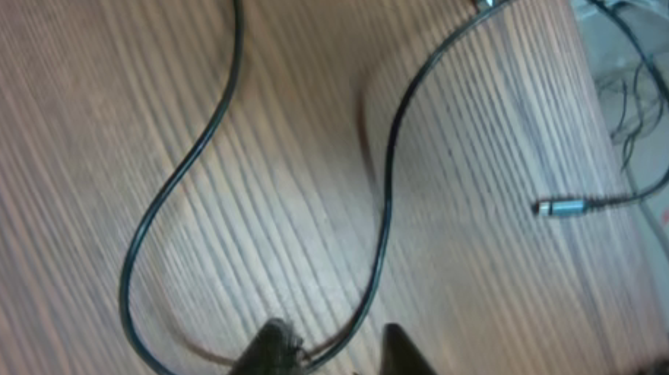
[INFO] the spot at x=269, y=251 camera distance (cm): 28.7
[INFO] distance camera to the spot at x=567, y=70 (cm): 29.4
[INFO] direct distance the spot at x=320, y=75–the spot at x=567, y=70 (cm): 15.7
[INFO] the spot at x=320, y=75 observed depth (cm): 27.7
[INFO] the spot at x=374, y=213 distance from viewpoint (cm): 29.1
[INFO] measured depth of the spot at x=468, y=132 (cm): 29.1
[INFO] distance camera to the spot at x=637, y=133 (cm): 119.2
